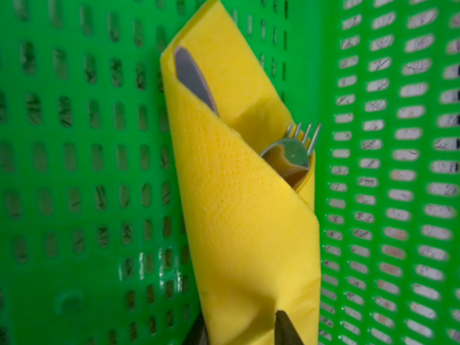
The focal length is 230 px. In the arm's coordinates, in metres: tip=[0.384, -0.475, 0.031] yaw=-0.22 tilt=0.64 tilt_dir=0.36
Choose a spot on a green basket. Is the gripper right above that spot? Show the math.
Green basket: pixel (431, 70)
Spot straight below the gripper: (241, 324)
Offset right in the image ≈ 0.056 m
Offset up in the image ≈ 0.092 m
Image right, in the arm's axes = (cos(yaw), sin(yaw)) = (cos(-0.22), sin(-0.22)) = (0.976, -0.218)
Image up, in the arm's axes = (-sin(yaw), cos(yaw)) = (0.218, 0.976)
Move = offset right * image right + offset up * image up = 0.056 * (0.976, -0.218) + 0.092 * (0.218, 0.976) = (0.075, 0.078) m
New position = tip + move = (0.384, -0.475) + (0.075, 0.078) = (0.459, -0.397) m
Distance to move = sqrt(0.075^2 + 0.078^2) = 0.108 m
Lined up (within 0.02 m)? 0.108 >= 0.02, so no
